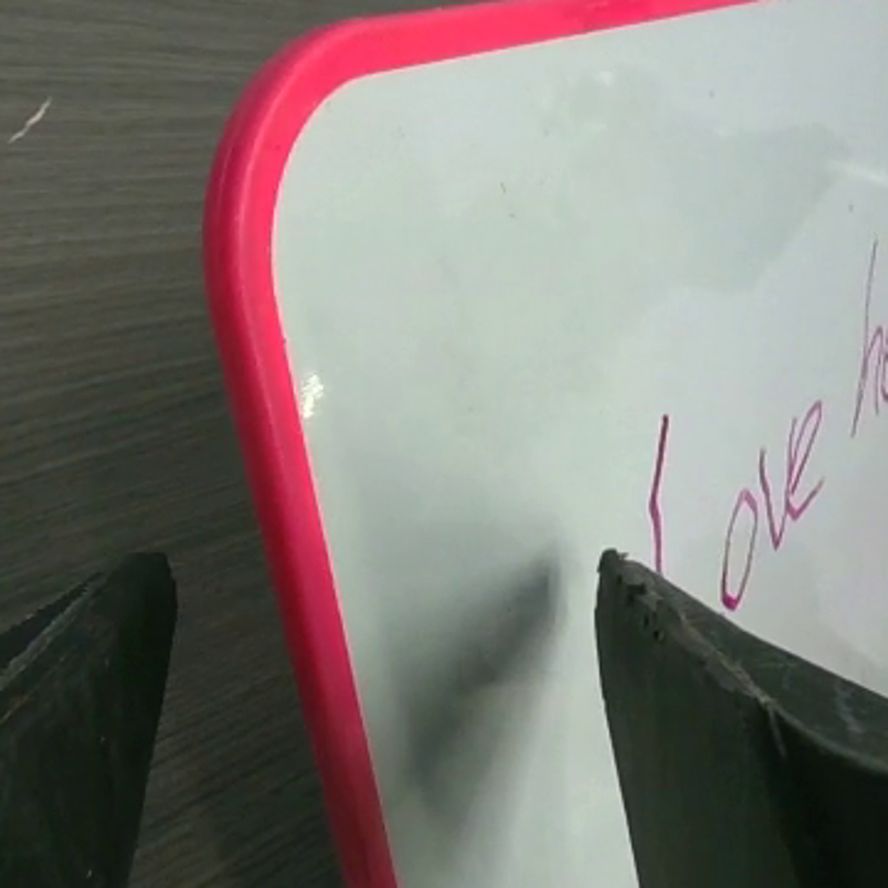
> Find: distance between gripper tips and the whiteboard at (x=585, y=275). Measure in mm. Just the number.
56
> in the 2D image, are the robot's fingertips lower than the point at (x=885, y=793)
no
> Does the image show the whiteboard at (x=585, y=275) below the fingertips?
no
